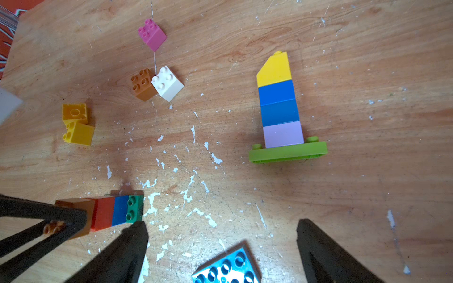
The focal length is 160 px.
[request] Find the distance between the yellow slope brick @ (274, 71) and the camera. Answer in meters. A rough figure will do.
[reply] around 0.16 meters
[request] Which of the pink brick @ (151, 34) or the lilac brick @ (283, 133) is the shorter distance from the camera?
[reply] the lilac brick
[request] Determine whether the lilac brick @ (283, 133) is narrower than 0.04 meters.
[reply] yes
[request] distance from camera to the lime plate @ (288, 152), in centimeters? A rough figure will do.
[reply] around 14 centimeters
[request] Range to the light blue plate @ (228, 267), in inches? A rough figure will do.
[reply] around 6 inches
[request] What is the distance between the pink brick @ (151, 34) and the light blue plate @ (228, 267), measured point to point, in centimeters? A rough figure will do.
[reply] around 31 centimeters
